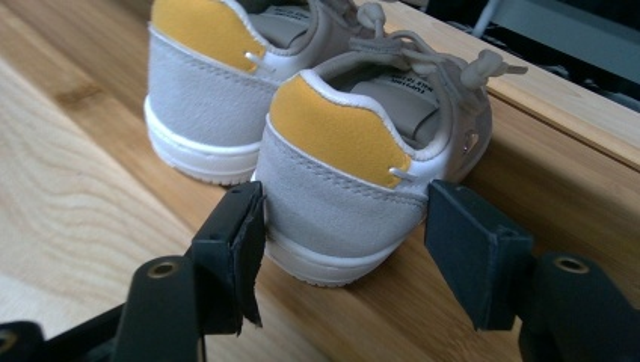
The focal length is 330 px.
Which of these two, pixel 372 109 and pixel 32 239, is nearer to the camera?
pixel 372 109

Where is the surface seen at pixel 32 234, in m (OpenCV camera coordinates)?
(-0.111, 0.021, 0.125)

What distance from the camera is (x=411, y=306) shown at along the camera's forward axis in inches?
5.09

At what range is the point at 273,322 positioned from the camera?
120mm

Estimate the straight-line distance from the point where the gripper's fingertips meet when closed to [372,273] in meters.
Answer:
0.04

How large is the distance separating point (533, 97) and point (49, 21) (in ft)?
1.11

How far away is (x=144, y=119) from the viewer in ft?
0.54

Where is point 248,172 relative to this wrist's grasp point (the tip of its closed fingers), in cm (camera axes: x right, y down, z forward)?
(-3.8, -1.0, 2.2)

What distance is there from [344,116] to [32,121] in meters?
0.17

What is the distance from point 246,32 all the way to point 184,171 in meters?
0.06

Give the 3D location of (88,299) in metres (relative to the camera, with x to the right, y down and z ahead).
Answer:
(-0.081, 0.042, 0.115)

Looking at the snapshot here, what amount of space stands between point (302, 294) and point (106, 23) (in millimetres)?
220

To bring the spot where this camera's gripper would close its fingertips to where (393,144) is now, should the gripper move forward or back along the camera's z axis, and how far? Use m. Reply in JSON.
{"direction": "back", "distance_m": 0.032}

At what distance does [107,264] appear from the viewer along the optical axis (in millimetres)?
123

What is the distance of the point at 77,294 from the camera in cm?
11.5

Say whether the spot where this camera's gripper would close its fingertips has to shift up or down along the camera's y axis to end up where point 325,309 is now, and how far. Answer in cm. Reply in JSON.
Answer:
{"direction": "down", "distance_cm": 4.2}

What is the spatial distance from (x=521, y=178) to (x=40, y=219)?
0.24m

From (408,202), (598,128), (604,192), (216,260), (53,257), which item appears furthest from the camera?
(598,128)

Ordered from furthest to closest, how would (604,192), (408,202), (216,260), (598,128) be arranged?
(598,128), (604,192), (408,202), (216,260)

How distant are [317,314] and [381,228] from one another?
0.162 feet

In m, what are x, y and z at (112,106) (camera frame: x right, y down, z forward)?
(-0.107, -0.039, 0.169)

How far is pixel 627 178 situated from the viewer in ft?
0.67

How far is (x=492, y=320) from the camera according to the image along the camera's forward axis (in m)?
0.07

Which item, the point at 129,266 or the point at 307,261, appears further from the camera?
the point at 129,266

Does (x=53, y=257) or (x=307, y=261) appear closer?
(x=307, y=261)

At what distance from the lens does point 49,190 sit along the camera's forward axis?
138mm

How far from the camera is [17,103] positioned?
0.537ft
